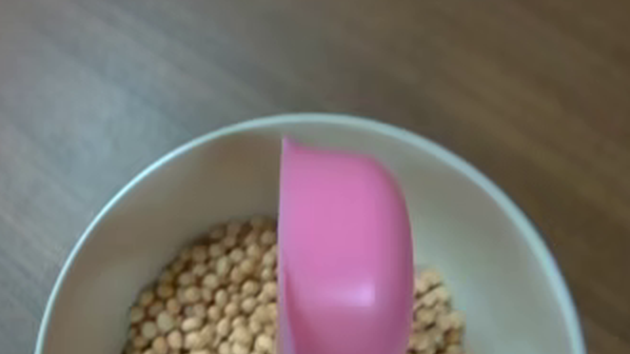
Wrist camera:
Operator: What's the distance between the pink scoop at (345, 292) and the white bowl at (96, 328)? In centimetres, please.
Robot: 11.1
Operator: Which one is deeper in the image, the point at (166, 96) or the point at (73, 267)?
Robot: point at (166, 96)
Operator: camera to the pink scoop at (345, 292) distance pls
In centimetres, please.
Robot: 13.9
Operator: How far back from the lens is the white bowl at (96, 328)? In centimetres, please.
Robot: 20.8
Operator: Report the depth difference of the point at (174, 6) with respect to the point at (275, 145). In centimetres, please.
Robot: 14.9
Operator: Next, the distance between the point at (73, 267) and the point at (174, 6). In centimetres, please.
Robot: 21.9
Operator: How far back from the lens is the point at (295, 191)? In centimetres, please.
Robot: 14.8
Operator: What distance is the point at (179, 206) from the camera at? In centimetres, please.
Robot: 22.8
